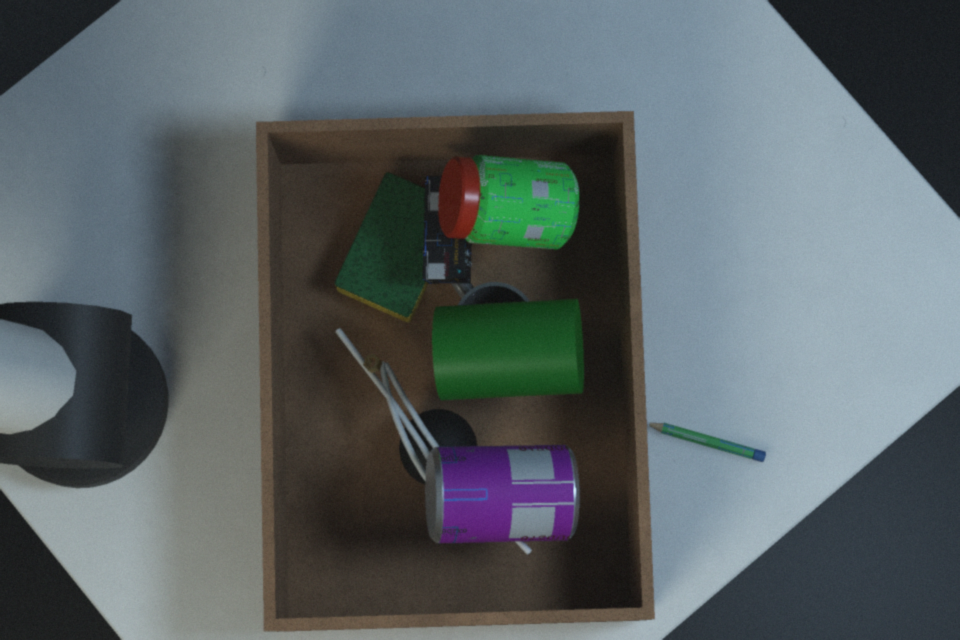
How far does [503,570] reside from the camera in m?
1.784

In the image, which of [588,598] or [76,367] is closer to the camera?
[76,367]

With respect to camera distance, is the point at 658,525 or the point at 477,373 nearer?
the point at 477,373

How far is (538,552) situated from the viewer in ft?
5.860

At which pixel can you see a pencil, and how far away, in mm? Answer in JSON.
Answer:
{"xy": [709, 441], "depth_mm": 1794}

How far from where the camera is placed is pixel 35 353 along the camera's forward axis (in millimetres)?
1610

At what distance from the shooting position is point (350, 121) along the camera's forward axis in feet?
5.639

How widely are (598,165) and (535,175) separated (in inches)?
6.22

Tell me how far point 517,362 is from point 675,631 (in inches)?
36.96

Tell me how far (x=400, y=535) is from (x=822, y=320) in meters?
0.396

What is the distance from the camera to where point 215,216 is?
1.830m

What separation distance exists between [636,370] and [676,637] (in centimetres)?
89.1

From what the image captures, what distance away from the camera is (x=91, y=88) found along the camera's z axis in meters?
1.845

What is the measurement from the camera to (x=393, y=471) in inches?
70.69

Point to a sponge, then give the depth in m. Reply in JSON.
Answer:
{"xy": [388, 251], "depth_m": 1.787}

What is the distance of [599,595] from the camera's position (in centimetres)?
178.1

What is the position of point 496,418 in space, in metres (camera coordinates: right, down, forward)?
(0.014, 0.082, 1.802)

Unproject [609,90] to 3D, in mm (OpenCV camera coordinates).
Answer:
(110, -195, 1846)
